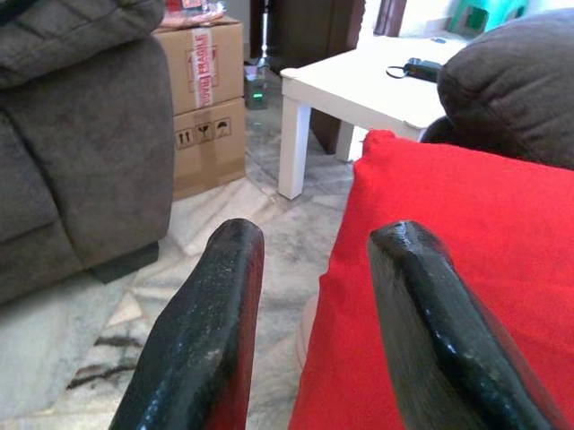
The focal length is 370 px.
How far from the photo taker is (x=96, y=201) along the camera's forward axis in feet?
1.956

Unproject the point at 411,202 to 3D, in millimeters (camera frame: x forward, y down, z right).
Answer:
(287, -9, 95)

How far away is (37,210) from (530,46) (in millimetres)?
631

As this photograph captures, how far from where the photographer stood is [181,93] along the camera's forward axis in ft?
2.622

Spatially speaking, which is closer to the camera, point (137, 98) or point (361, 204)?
point (361, 204)

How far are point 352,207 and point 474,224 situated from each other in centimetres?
10.0

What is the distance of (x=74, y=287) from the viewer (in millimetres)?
732

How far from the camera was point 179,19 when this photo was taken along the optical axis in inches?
28.96

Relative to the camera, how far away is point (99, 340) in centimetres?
65.6

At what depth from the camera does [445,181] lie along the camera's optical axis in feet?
0.936

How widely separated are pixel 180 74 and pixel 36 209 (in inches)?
15.98

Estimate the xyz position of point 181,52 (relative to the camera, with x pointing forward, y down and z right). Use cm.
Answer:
(75.1, -33.6, -22.7)

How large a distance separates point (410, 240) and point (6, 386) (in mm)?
747

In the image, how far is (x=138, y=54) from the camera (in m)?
0.511

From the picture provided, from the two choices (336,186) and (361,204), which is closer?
(361,204)

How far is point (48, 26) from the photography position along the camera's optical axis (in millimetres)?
407

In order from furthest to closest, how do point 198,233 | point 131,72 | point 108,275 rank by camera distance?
point 198,233 > point 108,275 > point 131,72

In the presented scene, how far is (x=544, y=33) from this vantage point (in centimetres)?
30.4

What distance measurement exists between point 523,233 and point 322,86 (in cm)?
57.7

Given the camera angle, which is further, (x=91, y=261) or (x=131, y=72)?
(x=91, y=261)

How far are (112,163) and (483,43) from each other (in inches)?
20.80

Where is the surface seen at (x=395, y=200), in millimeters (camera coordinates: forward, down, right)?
(294, -11, 85)

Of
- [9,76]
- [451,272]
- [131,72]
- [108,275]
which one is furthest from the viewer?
[108,275]
